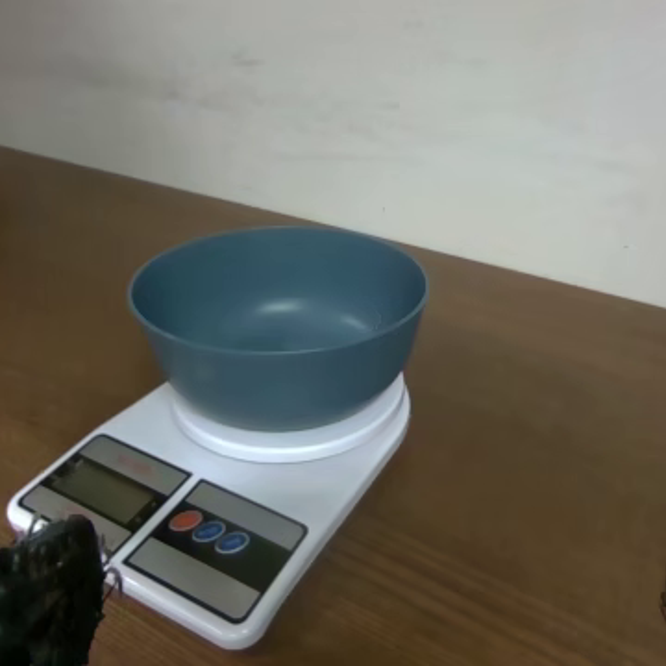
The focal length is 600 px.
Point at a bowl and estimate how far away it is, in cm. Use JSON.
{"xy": [278, 308], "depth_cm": 42.4}
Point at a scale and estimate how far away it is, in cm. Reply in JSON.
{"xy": [217, 502], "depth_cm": 30.4}
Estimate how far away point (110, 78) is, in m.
0.783
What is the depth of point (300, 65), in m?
0.654
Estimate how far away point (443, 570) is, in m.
0.303
